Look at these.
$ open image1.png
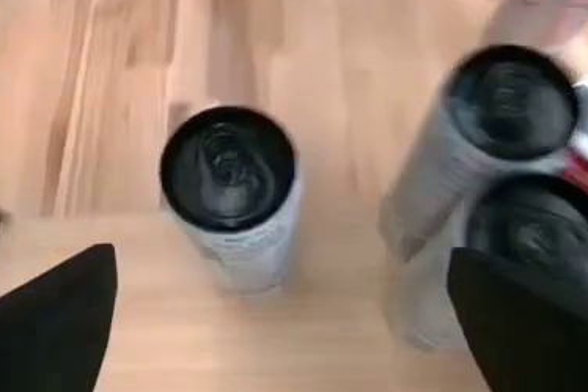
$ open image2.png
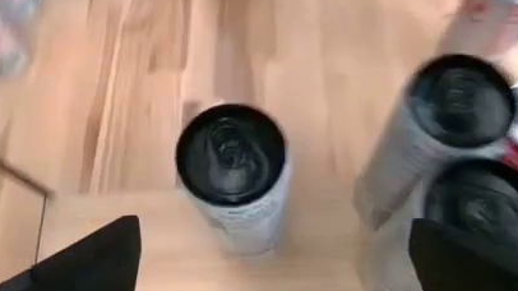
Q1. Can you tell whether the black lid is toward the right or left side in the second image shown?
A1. right

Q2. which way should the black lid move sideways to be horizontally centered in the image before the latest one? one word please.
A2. left

